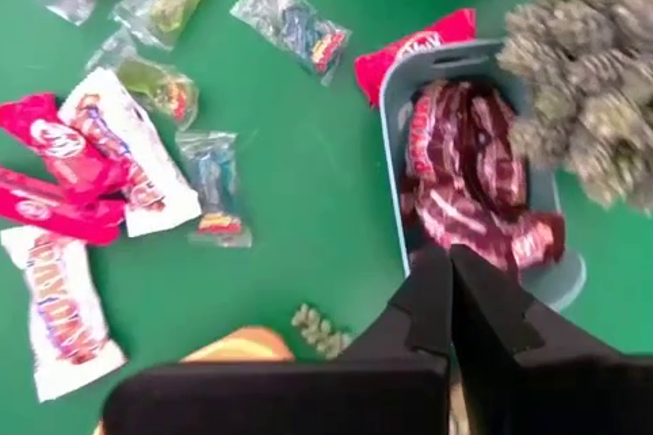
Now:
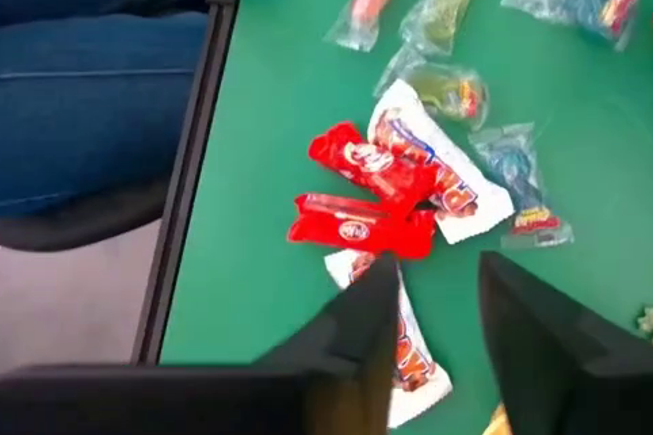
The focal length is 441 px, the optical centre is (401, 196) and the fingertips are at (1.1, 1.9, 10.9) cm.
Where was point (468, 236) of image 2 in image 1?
[150, 231]
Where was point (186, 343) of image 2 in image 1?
out of view
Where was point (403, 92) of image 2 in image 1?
[105, 80]
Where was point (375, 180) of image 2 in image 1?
[59, 166]
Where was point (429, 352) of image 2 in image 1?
[106, 331]
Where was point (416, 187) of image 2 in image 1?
[102, 179]
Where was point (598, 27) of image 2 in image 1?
[309, 60]
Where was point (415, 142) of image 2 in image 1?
[109, 135]
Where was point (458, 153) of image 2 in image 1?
[156, 151]
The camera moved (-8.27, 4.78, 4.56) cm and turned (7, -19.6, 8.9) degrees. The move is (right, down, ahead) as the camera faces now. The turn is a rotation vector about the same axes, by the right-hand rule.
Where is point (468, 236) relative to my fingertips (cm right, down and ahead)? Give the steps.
Match in image 1: (150, 231)
Lens distortion: small
With the camera's turn undone = (150, 231) rotated by (-7, 19.6, -8.9) degrees = (331, 303)
Shift in x = 331 - 468 = -137 px
Pixels from centre = 331 - 401 = -70 px
Depth = (focal length * move right - pixels from centre * move ahead) / shift = (441 * (-8.27) - (-70) * 4.56) / (-137) = (-3647.07 - (-319.2)) / (-137) = -3327.87 / (-137) = 24.3 cm
Right of the camera = (x - centre x) * depth / focal length = (468 - 401) * 24.3 / 441 = 3.7 cm
Down from the camera = (y - centre y) * depth / focal length = (236 - 196) * 24.3 / 441 = 2.2 cm
Offset = (right, down, depth) - fingertips = (3.7, 2.2, 24.3) - (1.1, 1.9, 10.9) = (2.6, 0.3, 13.4) cm
Between the fingers? no
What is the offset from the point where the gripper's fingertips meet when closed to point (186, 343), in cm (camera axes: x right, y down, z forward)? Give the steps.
Match in image 1: out of view, so can't triangulate
Depth: about 29.2 cm
Right of the camera: about -14.4 cm
Down from the camera: about 9.8 cm
Offset = (right, down, depth) - fingertips = (-14.4, 9.8, 29.2) - (1.1, 1.9, 10.9) = (-15.5, 7.9, 18.3) cm
Between the fingers? no
